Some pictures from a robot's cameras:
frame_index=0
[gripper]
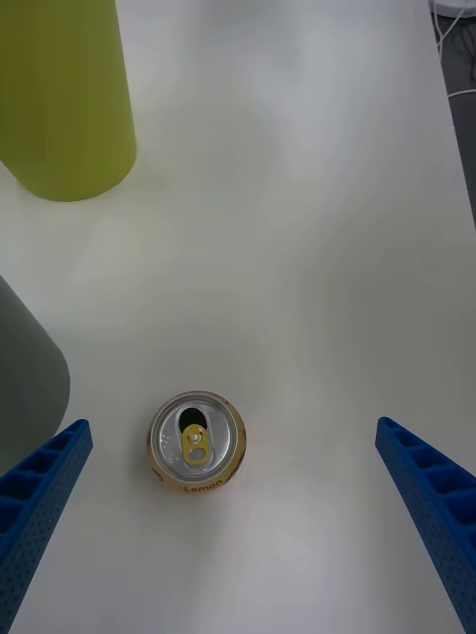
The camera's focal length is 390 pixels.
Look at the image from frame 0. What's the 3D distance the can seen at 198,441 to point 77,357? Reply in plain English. Roughly 207 millimeters in a straight line.
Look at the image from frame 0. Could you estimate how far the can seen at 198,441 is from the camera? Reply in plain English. It's 244 millimeters away.
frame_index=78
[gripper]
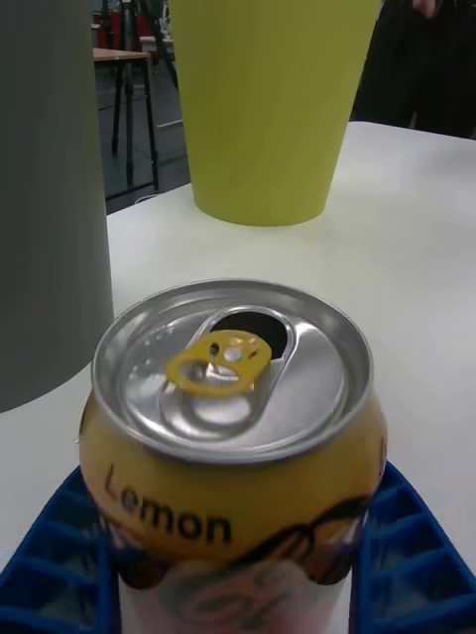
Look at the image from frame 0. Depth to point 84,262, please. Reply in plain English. It's about 442 millimeters away.
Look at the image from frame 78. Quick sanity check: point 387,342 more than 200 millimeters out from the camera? Yes.
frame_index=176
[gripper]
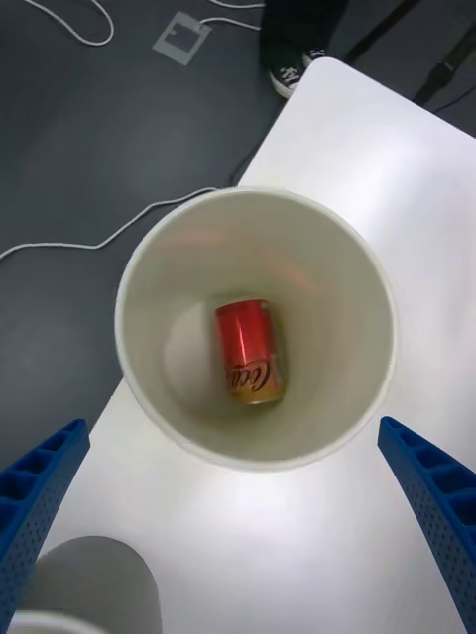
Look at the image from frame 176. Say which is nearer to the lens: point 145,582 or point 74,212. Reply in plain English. Looks like point 145,582.
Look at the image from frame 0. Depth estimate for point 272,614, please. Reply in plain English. It's roughly 308 millimeters from the lens.
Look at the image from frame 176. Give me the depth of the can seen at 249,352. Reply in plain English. Close to 429 millimeters.
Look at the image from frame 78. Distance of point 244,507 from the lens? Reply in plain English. Roughly 80 millimeters.
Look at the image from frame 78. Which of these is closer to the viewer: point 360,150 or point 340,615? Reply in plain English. Point 340,615 is in front.
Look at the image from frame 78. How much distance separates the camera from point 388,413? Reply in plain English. Estimated at 227 millimeters.
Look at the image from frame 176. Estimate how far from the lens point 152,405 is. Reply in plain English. 251 millimeters.
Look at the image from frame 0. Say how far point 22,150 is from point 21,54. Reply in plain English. ~111 millimeters
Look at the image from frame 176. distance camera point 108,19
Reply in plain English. I'd estimate 1514 millimeters.
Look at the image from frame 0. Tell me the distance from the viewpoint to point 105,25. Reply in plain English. Estimated at 346 millimeters.
